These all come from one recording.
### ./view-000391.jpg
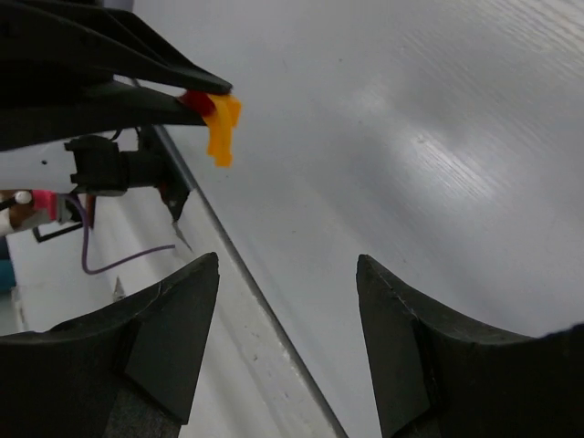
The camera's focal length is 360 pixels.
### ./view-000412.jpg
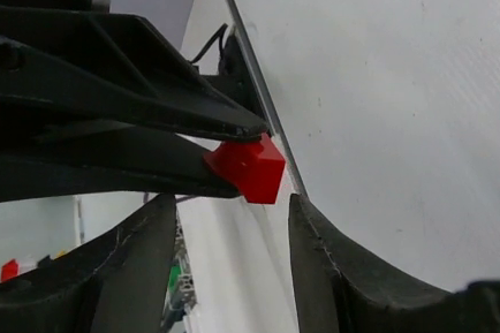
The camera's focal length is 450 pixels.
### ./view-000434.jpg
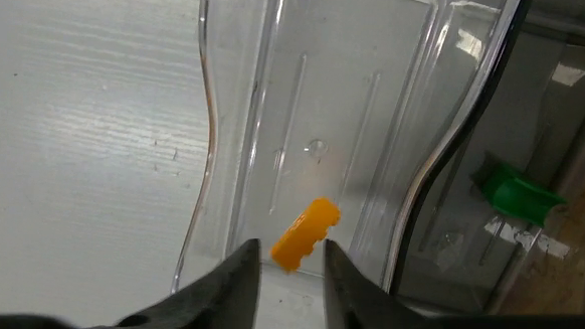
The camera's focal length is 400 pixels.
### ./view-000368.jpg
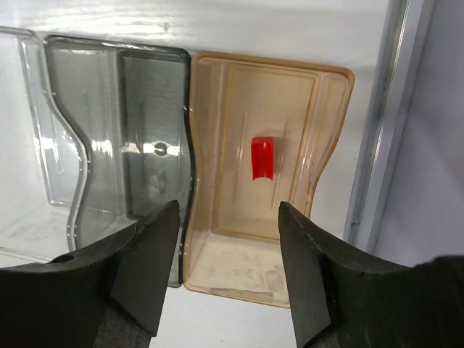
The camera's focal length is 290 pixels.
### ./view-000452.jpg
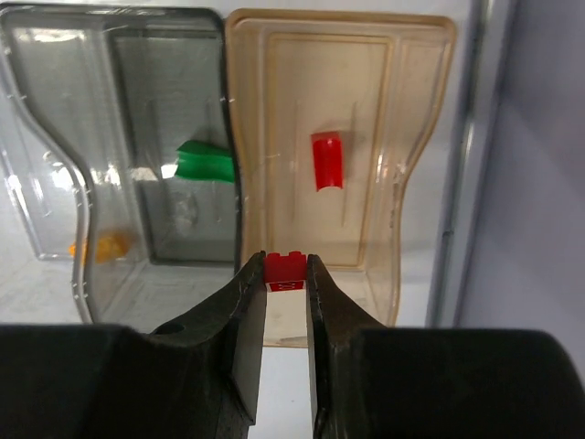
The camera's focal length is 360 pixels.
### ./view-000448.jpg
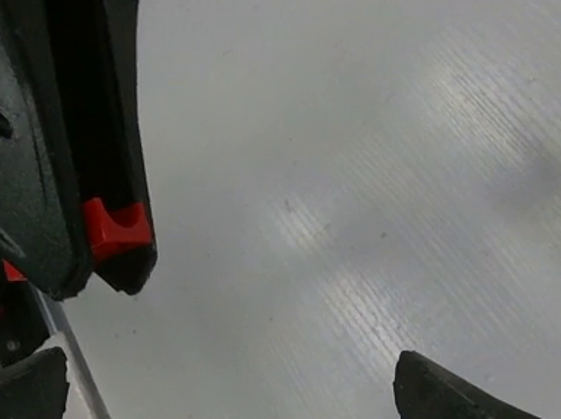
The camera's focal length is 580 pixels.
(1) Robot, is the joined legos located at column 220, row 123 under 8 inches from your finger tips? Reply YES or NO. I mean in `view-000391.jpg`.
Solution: YES
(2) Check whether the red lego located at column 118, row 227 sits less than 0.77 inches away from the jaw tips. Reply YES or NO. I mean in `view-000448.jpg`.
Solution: NO
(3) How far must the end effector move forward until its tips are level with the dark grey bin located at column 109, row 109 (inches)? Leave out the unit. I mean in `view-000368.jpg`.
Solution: 4.0
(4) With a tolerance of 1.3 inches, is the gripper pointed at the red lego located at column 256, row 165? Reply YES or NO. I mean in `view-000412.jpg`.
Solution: YES
